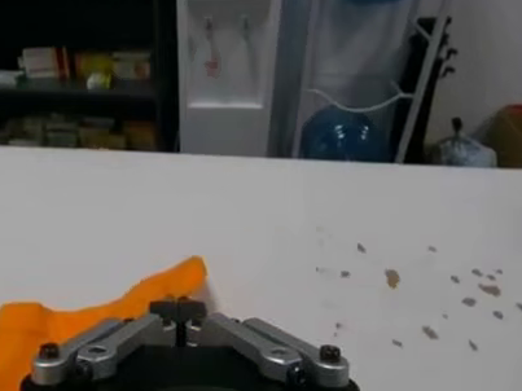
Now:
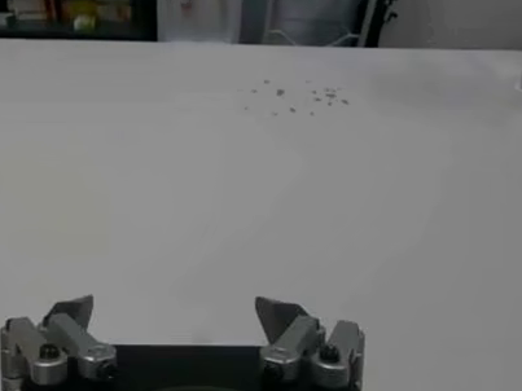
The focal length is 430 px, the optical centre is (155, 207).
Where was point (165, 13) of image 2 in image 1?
[187, 75]
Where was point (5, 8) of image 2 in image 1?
[16, 65]
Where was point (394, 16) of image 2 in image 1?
[450, 70]
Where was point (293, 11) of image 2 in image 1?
[331, 65]
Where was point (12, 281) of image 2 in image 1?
out of view
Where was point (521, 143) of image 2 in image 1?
out of view
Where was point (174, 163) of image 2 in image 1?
out of view
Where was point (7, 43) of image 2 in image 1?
out of view
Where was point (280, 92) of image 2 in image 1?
[392, 282]
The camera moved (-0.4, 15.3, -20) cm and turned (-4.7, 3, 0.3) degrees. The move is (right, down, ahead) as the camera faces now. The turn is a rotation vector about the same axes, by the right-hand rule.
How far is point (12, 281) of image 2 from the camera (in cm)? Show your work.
Match in image 1: out of view, so can't triangulate
Depth ≈ 28.0 cm
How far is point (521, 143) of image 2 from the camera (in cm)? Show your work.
Match in image 1: out of view, so can't triangulate
Depth ≈ 38.9 cm
